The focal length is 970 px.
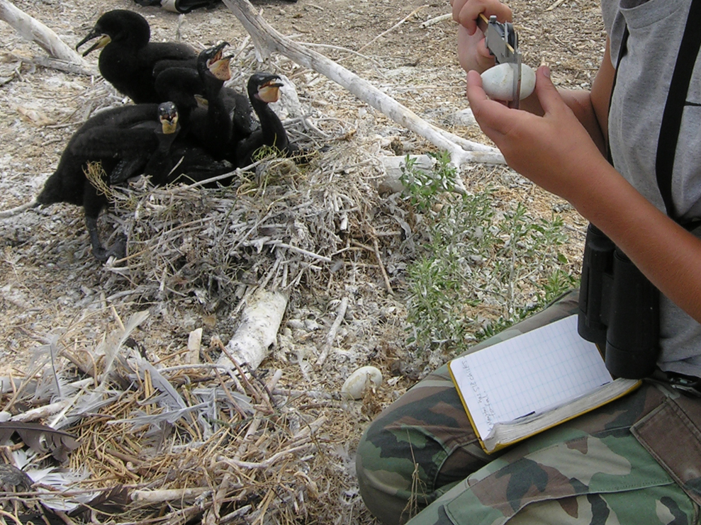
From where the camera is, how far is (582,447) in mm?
2027

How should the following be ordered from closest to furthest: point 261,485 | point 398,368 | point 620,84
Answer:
point 620,84 → point 261,485 → point 398,368

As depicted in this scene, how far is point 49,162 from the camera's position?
14.2ft

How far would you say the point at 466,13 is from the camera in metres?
2.02

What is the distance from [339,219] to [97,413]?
1.13 meters

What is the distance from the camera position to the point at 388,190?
11.8 feet

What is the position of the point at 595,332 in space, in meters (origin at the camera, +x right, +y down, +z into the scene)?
(0.54, 0.15, 2.10)

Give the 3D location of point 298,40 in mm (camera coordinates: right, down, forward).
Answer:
(-294, -1282, 5499)

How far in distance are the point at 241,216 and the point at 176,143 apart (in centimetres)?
46

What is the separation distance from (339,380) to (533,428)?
1.04 m

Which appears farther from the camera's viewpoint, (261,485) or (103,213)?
(103,213)

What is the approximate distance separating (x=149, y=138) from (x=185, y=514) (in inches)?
64.7

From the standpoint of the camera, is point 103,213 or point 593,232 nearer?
point 593,232

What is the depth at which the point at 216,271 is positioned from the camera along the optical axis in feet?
11.0

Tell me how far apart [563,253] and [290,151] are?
3.70 feet

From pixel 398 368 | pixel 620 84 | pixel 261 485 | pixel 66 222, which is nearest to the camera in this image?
pixel 620 84

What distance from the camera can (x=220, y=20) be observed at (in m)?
5.67

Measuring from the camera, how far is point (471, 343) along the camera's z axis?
2.99 m

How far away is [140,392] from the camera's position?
8.74 feet

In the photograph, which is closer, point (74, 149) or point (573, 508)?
point (573, 508)

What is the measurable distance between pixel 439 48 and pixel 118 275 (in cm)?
243

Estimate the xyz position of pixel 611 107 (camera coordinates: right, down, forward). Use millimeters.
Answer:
(557, -330, 1993)

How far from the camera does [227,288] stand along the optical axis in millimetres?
3349
